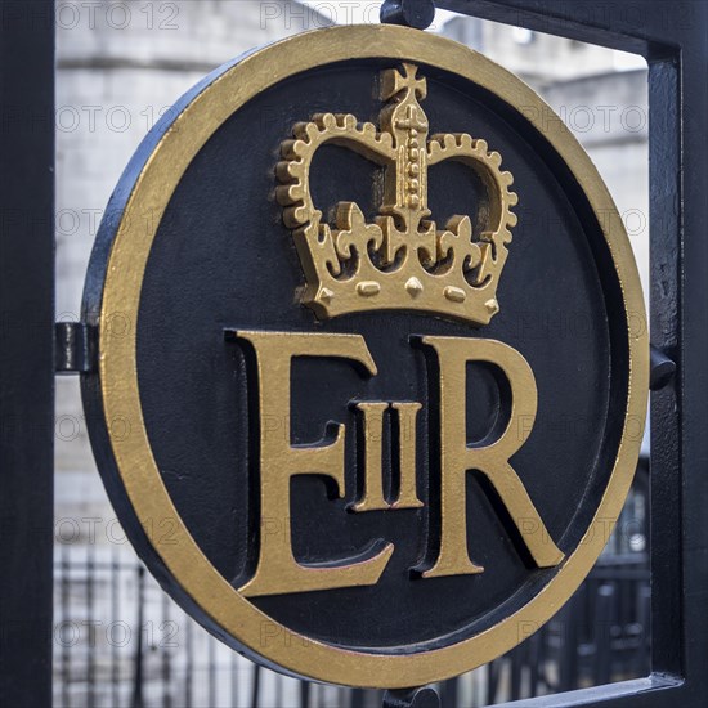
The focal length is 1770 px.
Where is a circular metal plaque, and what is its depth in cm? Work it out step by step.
Location: (366, 355)
Edges: (340, 31), (391, 685)
Size in pixels = √((391 - 340)² + (685 - 31)²) = 656 px
Real size ≈ 44.9 cm
Depth = focal length × real size / size in pixels = 1770 × 44.9 / 656 = 121.1 cm
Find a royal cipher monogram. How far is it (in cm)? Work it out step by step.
Location: (393, 283)
Edges: (377, 581), (404, 63)
Size in pixels = √((404 - 377)² + (581 - 63)²) = 519 px
Real size ≈ 35.7 cm
Depth = focal length × real size / size in pixels = 1770 × 35.7 / 519 = 121.8 cm
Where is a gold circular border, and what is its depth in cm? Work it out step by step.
Location: (130, 400)
Edges: (305, 35), (372, 684)
Size in pixels = √((372 - 305)² + (684 - 35)²) = 652 px
Real size ≈ 42.7 cm
Depth = focal length × real size / size in pixels = 1770 × 42.7 / 652 = 115.9 cm
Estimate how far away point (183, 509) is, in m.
1.13
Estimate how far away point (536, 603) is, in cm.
128.1
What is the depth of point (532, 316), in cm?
131.5
